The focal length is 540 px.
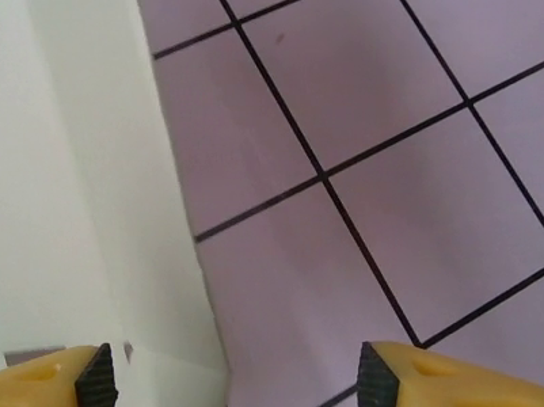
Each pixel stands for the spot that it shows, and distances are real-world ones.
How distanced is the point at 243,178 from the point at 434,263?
0.361ft

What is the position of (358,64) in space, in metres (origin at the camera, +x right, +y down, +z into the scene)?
(0.049, -0.080, 0.308)

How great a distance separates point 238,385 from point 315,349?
0.137 ft

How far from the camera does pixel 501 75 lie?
325 mm

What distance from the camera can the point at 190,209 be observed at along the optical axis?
27.2 centimetres

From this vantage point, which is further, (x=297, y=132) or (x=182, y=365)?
(x=297, y=132)

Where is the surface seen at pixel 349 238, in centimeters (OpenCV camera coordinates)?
(4.0, 1.8, 28.5)

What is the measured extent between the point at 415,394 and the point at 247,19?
0.864ft

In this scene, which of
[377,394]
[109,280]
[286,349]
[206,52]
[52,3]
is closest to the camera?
[377,394]

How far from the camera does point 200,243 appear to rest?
0.269 m

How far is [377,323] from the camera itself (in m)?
0.279

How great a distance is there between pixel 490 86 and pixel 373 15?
8.0 cm

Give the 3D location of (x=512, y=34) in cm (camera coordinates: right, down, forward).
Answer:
(14.5, -10.3, 33.2)

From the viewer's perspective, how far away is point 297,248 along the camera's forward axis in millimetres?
278

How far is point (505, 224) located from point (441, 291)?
54 mm

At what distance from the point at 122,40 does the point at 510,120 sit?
0.896 feet

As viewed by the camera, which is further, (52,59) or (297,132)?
(297,132)

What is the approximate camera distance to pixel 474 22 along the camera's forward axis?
1.080ft

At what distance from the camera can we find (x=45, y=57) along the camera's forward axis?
0.121m

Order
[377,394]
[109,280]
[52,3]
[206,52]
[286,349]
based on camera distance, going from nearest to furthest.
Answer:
[377,394], [52,3], [109,280], [286,349], [206,52]

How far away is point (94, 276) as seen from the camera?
142 millimetres

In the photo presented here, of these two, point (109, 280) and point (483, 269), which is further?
point (483, 269)

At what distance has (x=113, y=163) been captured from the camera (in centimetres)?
11.8
